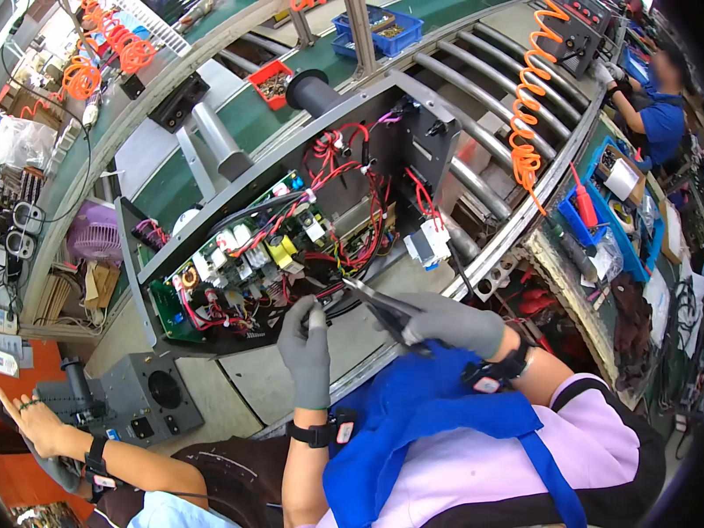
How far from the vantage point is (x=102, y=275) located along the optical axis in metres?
0.654

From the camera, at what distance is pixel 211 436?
59.3cm

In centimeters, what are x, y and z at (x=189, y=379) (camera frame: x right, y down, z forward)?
(-45.8, 34.4, 62.9)

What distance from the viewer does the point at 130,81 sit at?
0.875ft

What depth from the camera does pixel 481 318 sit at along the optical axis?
28.5 centimetres

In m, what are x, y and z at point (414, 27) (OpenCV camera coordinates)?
(0.252, -0.828, 0.668)

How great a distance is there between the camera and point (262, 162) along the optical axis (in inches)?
8.89

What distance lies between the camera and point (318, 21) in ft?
2.502

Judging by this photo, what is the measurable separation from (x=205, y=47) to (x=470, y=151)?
82.8cm

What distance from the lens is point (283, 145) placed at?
0.226m

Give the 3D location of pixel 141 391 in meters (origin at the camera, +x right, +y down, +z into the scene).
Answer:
(-0.501, 0.324, 0.456)

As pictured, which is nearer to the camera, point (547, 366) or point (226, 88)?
point (547, 366)

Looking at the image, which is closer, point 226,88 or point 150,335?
point 150,335

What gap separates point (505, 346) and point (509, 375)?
0.049m

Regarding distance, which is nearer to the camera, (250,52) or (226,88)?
(226,88)

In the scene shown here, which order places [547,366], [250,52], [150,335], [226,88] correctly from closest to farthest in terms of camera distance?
[150,335] < [547,366] < [226,88] < [250,52]

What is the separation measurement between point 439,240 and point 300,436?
38.1 centimetres

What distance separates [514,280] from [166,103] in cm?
140.3

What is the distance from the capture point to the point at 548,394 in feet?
0.876

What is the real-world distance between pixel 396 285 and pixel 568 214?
1.666 feet

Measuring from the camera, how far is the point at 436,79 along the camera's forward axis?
3.930ft

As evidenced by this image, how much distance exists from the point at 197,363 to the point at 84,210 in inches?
20.85

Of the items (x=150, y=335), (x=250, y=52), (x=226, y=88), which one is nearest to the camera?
(x=150, y=335)
